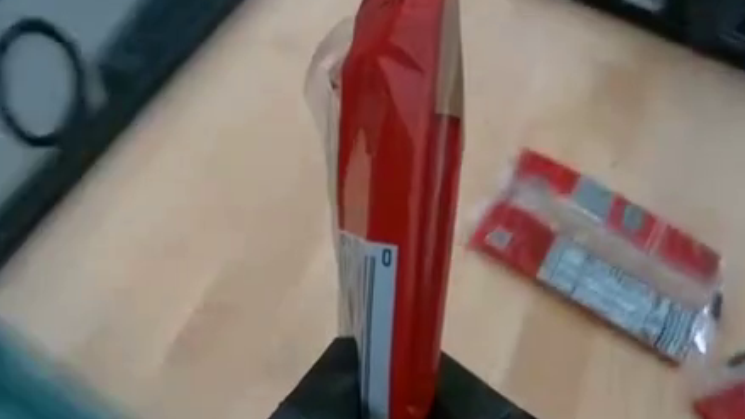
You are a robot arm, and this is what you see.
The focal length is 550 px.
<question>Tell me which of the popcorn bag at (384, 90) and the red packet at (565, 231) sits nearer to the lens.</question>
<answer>popcorn bag</answer>
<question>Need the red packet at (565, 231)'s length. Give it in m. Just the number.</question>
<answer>0.169</answer>
